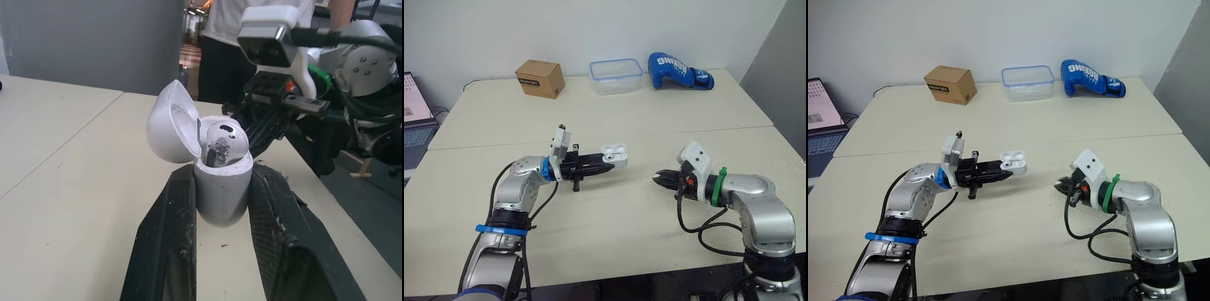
Camera-wise, pixel <258, 147> or the lid at <168, 122>, which is closer? Answer: The lid at <168, 122>
Give the depth of pixel <101, 237> relative to the camera. In cm, please. No need to be exact. Write numbers in words. Answer: Twenty-three centimetres
Which is farther out, pixel <11, 219> or pixel <179, 200>? Answer: Pixel <11, 219>
